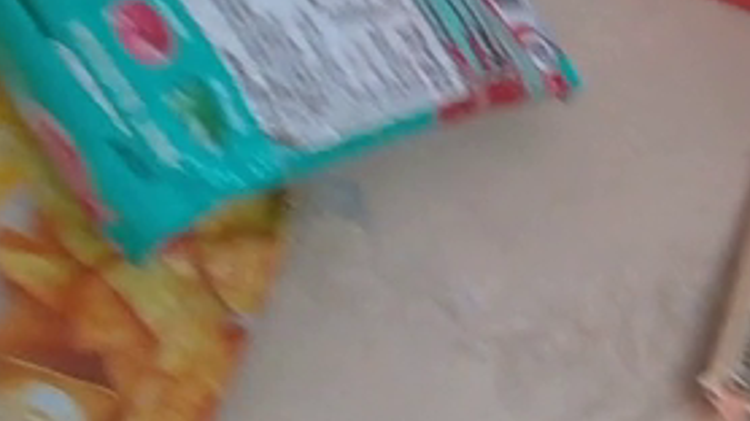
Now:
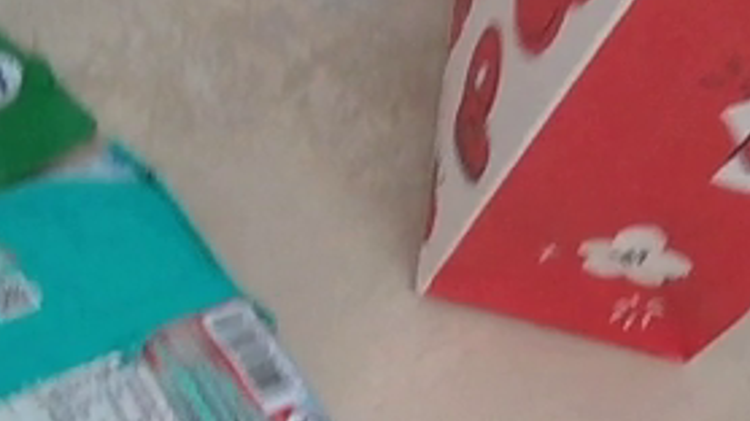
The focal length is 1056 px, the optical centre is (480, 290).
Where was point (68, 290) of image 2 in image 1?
out of view
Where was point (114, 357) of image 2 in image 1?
out of view
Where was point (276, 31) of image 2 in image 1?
out of view
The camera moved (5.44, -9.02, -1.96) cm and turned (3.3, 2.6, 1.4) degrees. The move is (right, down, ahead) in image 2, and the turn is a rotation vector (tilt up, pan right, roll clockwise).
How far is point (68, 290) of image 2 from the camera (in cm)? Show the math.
Match in image 1: out of view, so can't triangulate
Depth by eye ≈ 29.8 cm
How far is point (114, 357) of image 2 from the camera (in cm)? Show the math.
Match in image 1: out of view, so can't triangulate
Depth by eye ≈ 29.0 cm
